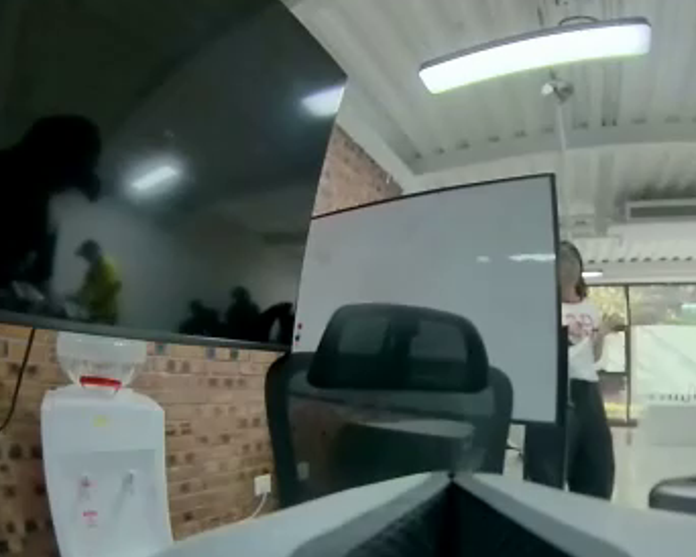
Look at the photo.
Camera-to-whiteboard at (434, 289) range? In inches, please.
It's roughly 41.1 in from the lens.
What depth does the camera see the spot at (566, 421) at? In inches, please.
The spot at (566, 421) sits about 26.1 in away.
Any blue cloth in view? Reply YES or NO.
NO.
